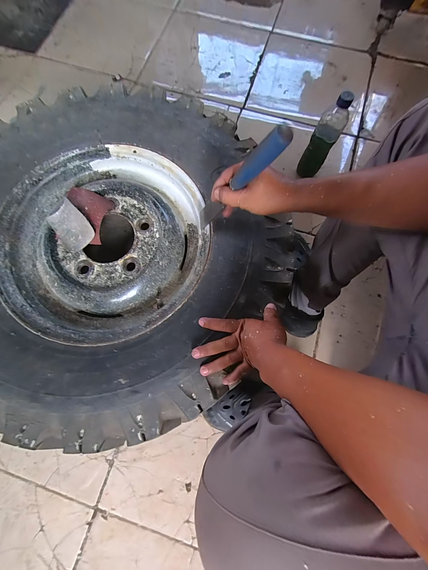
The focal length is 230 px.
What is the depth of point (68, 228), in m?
0.459
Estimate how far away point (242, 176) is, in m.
0.333
